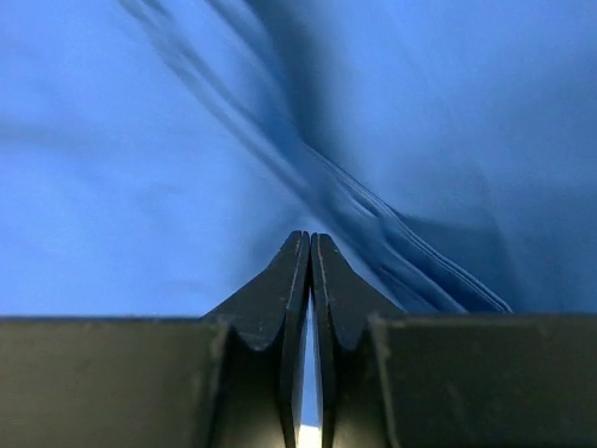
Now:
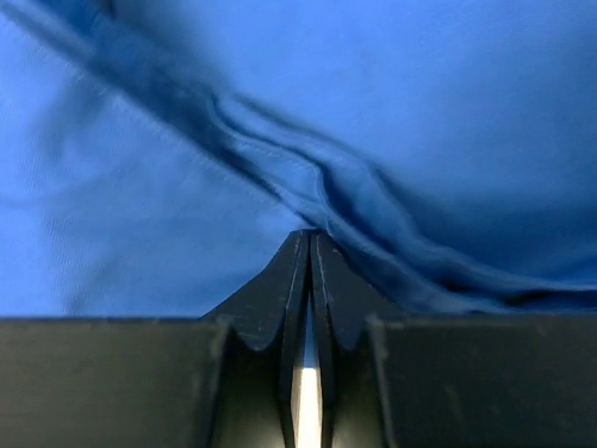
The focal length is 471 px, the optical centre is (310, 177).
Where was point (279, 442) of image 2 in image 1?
on the gripper
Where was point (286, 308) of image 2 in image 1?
on the gripper
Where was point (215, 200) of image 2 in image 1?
hidden
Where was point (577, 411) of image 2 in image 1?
on the gripper
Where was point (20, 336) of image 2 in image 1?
on the gripper
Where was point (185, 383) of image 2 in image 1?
on the gripper
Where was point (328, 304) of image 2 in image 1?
on the gripper
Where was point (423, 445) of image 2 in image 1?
on the gripper
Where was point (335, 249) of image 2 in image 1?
on the gripper
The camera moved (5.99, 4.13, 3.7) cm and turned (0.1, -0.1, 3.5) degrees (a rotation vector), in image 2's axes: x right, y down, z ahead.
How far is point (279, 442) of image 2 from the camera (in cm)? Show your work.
In image 1: it moves with the camera, so can't triangulate
Depth ≈ 7.0 cm
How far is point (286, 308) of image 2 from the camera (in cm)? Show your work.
In image 1: it moves with the camera, so can't triangulate
Depth ≈ 8.6 cm
